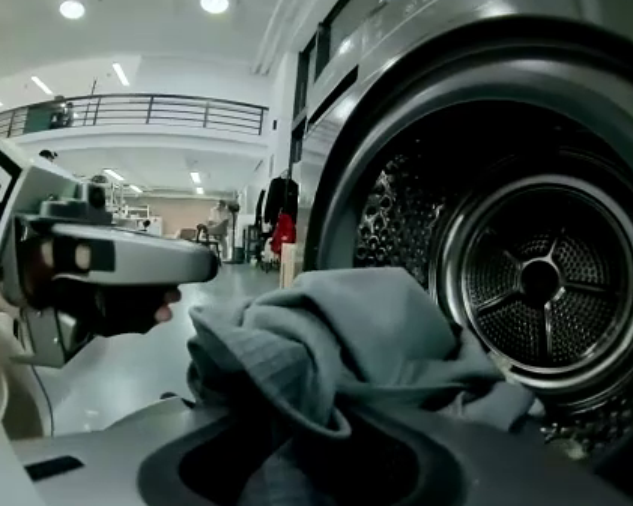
Does pixel x=134, y=101 appear deeper in the image than pixel x=176, y=201? Return a boolean. false
camera to pixel x=283, y=77 longer than camera to pixel x=260, y=101? Return a boolean. false
Depth of pixel x=339, y=213 from the viewer? Report lengths in feet. 1.1 ft
